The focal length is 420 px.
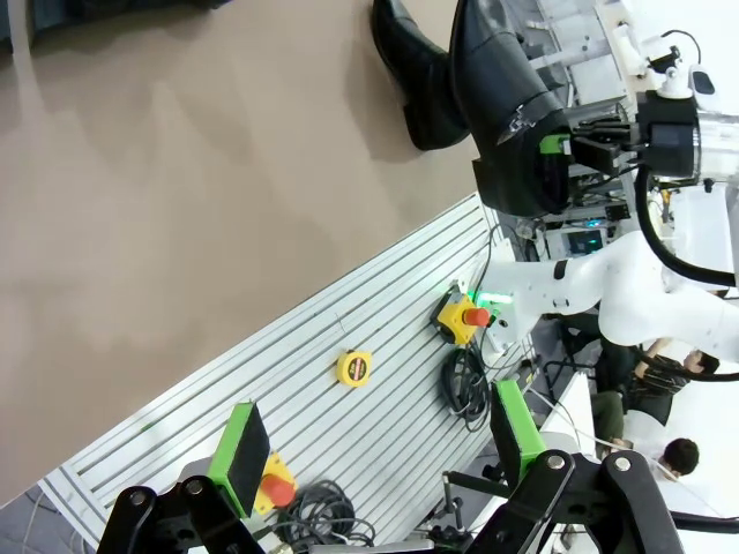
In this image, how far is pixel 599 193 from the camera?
8.155ft

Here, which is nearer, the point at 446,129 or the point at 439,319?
the point at 446,129

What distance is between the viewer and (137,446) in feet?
1.547

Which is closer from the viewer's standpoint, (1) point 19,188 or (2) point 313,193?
(1) point 19,188

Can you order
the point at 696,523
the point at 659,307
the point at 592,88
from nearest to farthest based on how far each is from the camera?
1. the point at 696,523
2. the point at 659,307
3. the point at 592,88

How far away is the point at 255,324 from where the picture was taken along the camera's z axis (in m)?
0.448

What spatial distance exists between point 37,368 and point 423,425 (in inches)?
28.16

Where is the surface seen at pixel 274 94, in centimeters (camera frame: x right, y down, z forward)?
(-11.8, -22.8, 45.9)

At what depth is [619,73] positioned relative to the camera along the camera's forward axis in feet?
5.813

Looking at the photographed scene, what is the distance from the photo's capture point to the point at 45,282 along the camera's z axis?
0.300 meters

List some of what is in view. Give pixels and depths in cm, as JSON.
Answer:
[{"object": "yellow stop button", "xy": [458, 316], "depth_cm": 80.7}, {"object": "tape measure", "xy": [352, 366], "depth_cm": 68.9}, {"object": "slatted rail", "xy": [345, 404], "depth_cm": 70.3}]

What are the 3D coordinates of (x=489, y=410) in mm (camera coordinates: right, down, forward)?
(271, 294, 925)

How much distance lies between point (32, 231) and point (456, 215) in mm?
788

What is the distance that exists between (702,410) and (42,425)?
380.7cm

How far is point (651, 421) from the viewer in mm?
2644

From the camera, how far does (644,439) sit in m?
2.598

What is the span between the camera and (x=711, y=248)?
2340mm

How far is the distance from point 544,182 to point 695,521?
49.3 centimetres
